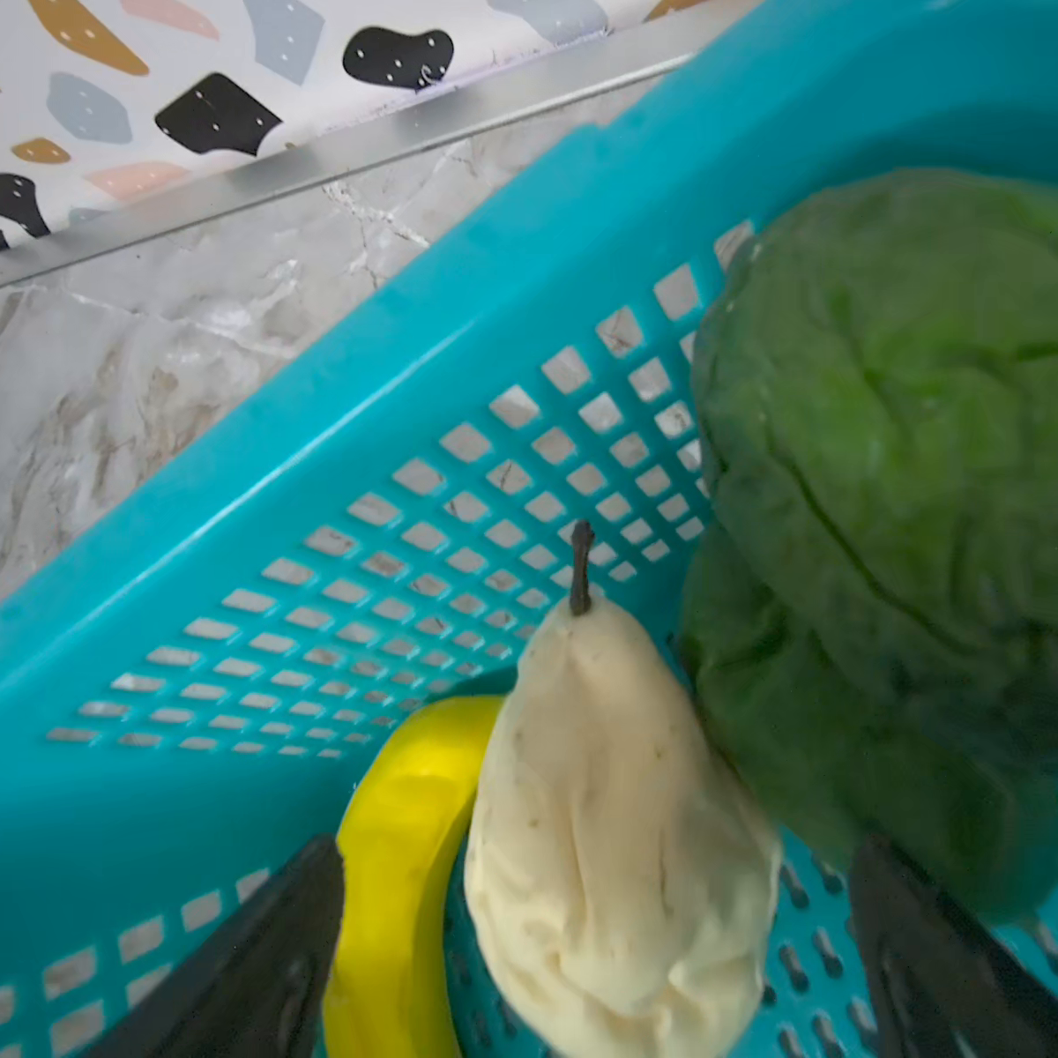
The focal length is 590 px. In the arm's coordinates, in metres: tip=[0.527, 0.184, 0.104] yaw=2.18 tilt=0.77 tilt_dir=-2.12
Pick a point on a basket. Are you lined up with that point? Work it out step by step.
Basket: at (39, 733)
Spot straight below the gripper: (607, 848)
Gap right in the picture ~ -0.106 m
Gap up in the picture ~ 0.017 m
Picture right, in the arm's axes = (cos(yaw), sin(yaw)) = (cos(2.18), sin(2.18)) = (-0.572, 0.820)
Picture up, in the arm's axes = (-sin(yaw), cos(yaw)) = (-0.820, -0.572)
Move = gap right * picture right + gap up * picture up = -0.106 * (-0.572, 0.820) + 0.017 * (-0.820, -0.572) = (0.047, -0.097) m
Goal = tip + move = (0.527, 0.184) + (0.047, -0.097) = (0.574, 0.087) m
Distance to move = sqrt(0.047**2 + (-0.097)**2) = 0.108 m
Lined up (within 0.02 m)? 0.108 >= 0.02, so no
